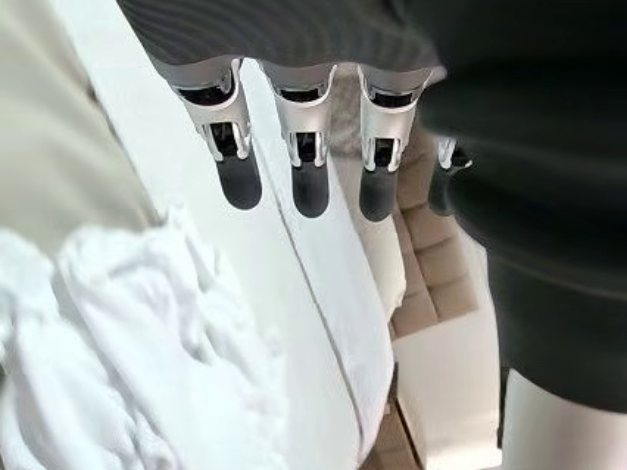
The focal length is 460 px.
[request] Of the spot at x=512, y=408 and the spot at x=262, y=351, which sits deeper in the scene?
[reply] spot at x=262, y=351
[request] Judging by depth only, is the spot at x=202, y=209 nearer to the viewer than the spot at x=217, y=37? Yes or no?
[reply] No.
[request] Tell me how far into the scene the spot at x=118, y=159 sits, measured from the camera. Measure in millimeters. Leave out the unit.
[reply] 450
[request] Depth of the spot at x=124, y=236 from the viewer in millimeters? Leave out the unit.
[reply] 384
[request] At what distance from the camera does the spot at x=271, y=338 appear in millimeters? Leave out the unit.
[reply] 594
